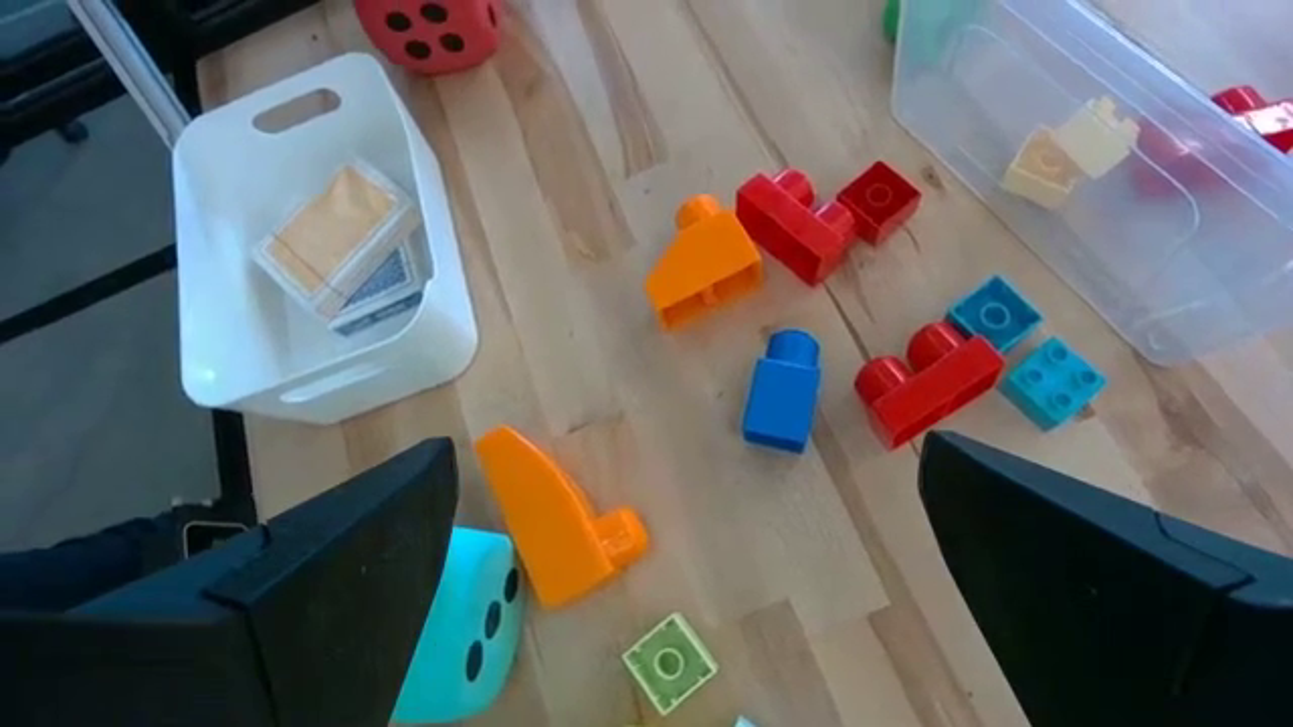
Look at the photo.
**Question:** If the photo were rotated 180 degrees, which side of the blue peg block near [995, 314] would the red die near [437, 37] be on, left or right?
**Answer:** right

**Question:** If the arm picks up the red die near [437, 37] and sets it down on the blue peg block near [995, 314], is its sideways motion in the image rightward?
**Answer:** yes

